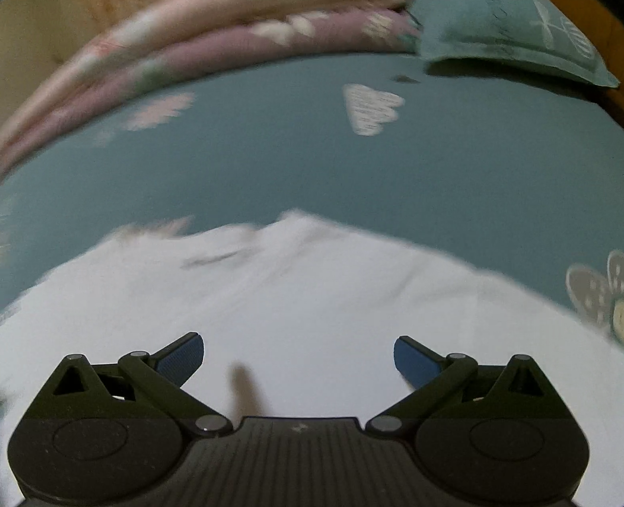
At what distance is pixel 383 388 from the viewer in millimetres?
158

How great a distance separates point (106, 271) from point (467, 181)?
369 millimetres

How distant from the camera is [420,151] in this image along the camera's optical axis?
0.932ft

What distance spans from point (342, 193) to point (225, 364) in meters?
0.173

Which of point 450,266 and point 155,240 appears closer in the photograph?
point 450,266

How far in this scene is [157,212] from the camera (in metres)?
0.295

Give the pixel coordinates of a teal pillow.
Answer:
(517, 38)

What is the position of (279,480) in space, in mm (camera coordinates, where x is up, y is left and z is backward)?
(-38, 5, -39)

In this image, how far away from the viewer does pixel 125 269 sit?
0.811ft

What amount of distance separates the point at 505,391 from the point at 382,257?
0.155m

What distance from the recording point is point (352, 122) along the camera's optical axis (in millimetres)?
333

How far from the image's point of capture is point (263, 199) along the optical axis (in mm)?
274

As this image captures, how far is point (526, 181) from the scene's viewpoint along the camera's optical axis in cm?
24.2

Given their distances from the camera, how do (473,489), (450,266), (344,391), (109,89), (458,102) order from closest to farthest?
1. (473,489)
2. (344,391)
3. (450,266)
4. (458,102)
5. (109,89)

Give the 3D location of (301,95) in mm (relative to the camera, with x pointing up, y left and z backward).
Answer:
(238, 14, -402)

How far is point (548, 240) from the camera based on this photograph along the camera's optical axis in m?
0.201

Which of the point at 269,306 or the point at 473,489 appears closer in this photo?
the point at 473,489

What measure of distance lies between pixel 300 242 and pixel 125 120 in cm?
59.1
